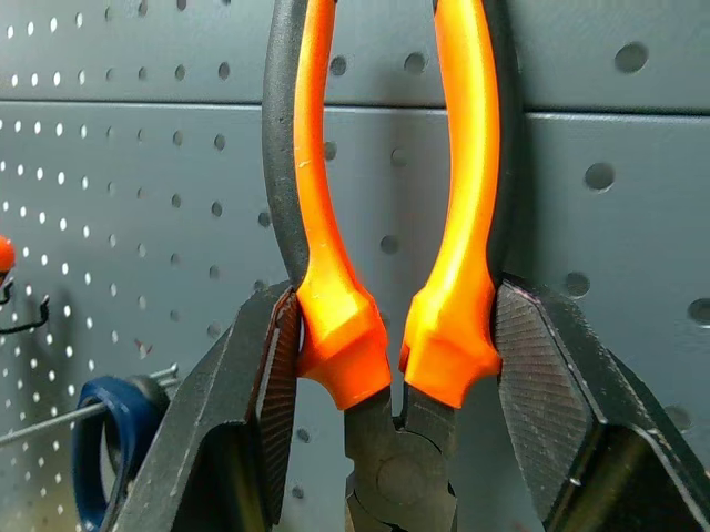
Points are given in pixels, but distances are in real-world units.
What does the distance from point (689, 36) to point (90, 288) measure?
0.250 m

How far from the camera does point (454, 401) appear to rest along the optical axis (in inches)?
3.35

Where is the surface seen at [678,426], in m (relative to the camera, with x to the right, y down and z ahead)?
(0.073, 0.037, 0.097)

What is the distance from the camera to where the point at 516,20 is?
0.099 metres

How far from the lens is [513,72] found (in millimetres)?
91

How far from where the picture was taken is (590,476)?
0.204 feet

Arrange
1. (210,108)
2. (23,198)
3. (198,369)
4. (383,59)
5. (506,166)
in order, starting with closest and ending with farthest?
1. (198,369)
2. (506,166)
3. (383,59)
4. (210,108)
5. (23,198)

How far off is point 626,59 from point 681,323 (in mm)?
57

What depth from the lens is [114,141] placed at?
0.193m

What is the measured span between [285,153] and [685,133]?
8.0 cm

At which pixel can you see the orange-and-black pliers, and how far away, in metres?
(333, 299), 0.083 metres

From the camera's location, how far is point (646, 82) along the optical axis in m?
0.090

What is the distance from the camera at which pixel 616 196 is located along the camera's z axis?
95 millimetres

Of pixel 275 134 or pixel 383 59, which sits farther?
pixel 383 59

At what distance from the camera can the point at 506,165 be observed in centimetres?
9.0

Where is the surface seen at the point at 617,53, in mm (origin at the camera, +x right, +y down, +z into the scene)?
(56, -44, 91)

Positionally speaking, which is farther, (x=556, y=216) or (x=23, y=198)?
(x=23, y=198)

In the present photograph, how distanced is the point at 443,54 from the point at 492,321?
0.057 m
